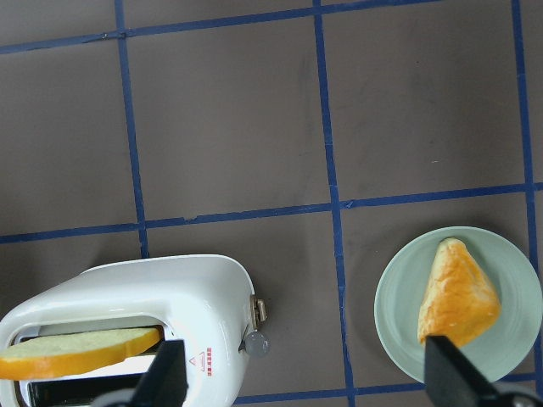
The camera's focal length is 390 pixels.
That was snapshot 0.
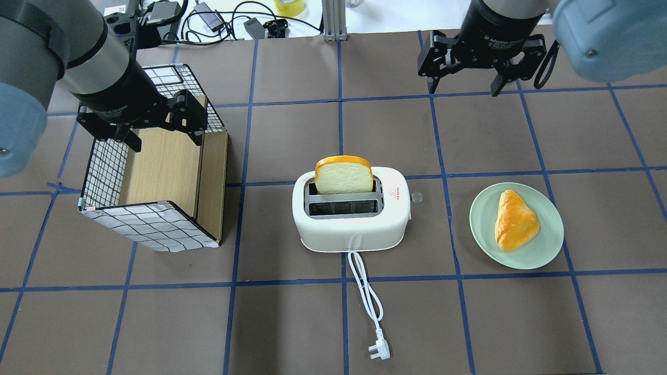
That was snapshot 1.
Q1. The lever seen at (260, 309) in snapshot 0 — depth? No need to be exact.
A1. 18 inches

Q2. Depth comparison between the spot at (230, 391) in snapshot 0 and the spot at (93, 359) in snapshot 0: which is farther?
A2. The spot at (230, 391) in snapshot 0

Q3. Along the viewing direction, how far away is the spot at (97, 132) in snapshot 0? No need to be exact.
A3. 19 inches

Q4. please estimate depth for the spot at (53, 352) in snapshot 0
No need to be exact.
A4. 11 inches

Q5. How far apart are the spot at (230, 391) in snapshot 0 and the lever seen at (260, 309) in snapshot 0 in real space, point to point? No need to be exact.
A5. 5 inches

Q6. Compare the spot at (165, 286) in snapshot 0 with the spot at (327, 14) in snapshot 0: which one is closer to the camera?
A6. The spot at (165, 286) in snapshot 0

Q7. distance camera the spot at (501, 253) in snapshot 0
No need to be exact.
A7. 19 inches

